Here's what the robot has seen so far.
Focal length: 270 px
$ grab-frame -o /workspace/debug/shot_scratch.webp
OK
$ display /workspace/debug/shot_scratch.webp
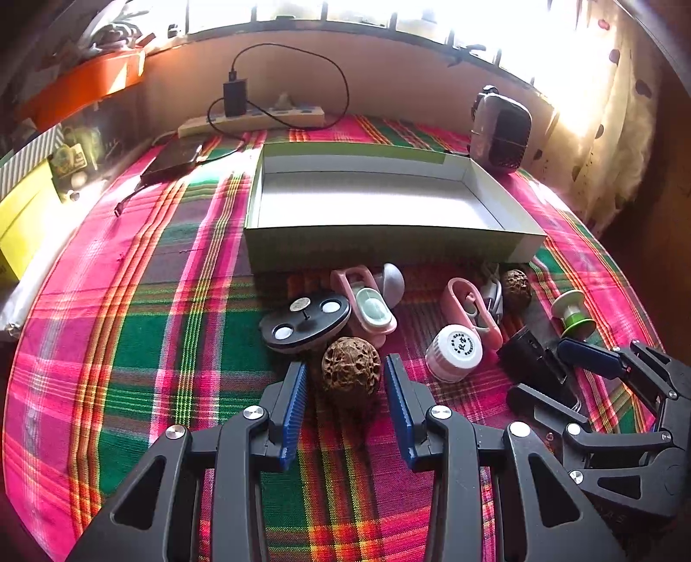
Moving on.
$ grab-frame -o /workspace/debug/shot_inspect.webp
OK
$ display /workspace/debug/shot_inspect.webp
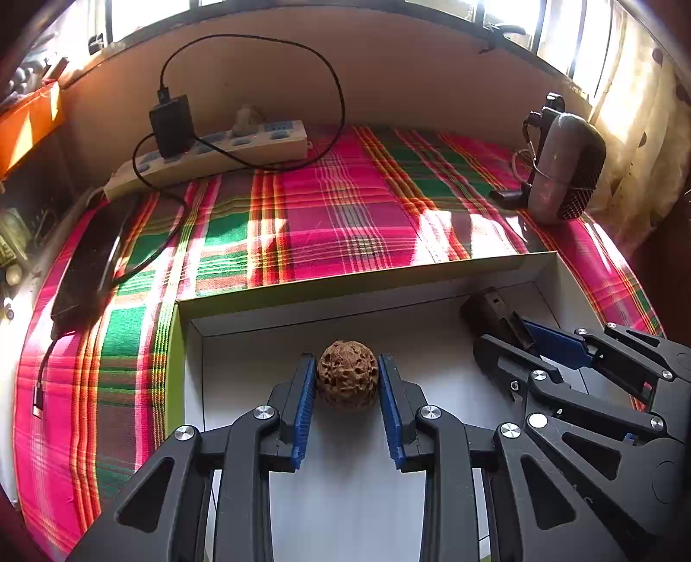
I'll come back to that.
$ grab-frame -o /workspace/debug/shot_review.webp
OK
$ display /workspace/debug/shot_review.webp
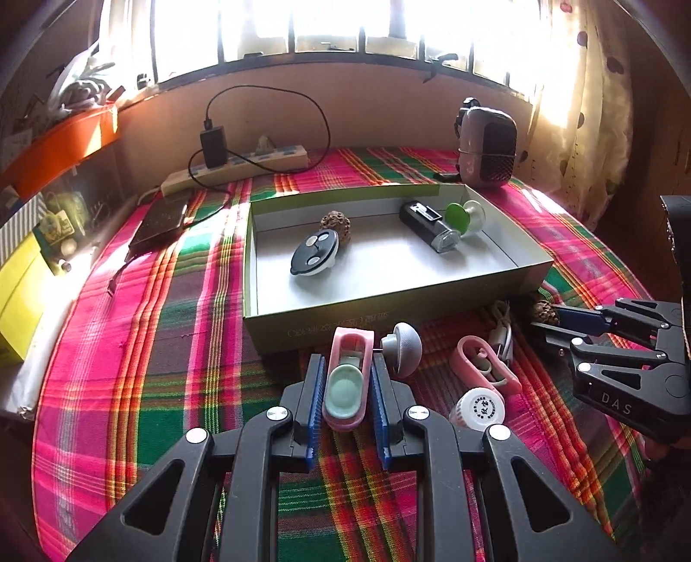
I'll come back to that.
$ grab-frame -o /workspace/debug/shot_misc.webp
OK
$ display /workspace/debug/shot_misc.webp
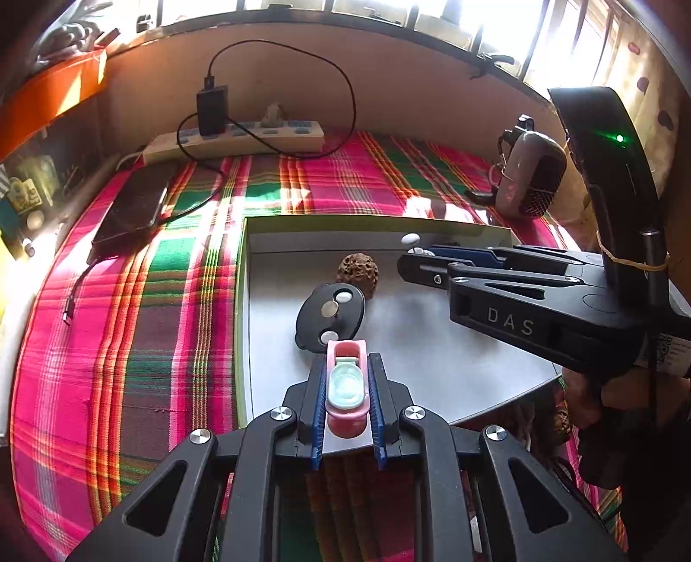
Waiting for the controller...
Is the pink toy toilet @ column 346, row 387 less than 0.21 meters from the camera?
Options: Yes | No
Yes
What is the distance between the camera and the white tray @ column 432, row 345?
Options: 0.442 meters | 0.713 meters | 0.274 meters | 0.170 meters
0.170 meters
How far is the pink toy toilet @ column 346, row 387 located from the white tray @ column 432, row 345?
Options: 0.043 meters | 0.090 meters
0.090 meters
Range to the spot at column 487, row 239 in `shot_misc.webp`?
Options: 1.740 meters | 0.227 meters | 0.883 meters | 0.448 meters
0.227 meters
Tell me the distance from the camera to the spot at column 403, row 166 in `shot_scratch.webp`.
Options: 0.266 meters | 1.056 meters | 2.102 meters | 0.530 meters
0.266 meters
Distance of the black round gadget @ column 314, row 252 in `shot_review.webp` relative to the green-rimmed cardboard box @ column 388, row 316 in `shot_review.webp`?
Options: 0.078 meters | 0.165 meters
0.078 meters
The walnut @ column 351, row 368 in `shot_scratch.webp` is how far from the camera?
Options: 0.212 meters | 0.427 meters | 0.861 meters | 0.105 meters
0.105 meters
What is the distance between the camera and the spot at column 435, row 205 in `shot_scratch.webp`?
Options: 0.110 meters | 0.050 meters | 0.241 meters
0.241 meters
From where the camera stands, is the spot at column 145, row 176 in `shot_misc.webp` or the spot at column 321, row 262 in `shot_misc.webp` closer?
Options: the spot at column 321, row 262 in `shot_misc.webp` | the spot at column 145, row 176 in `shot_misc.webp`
the spot at column 321, row 262 in `shot_misc.webp`
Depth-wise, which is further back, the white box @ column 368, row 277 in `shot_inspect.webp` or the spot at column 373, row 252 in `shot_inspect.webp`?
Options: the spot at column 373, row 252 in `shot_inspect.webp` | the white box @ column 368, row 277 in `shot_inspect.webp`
the spot at column 373, row 252 in `shot_inspect.webp`
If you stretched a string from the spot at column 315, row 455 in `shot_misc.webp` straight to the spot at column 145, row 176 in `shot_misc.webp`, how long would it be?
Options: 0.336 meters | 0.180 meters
0.336 meters
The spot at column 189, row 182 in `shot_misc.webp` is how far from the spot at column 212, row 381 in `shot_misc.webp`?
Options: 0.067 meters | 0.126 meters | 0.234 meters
0.234 meters
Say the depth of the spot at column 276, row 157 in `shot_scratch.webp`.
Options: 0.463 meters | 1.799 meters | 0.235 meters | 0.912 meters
0.235 meters
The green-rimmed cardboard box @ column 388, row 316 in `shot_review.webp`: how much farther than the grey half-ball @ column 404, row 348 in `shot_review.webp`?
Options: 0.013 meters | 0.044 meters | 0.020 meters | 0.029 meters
0.044 meters
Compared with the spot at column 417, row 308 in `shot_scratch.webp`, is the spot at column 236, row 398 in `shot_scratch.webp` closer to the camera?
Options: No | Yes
Yes
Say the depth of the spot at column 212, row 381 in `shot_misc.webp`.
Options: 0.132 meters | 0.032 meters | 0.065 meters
0.132 meters
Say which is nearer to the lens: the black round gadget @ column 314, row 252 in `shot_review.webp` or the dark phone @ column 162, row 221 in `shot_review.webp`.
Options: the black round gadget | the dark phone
the black round gadget
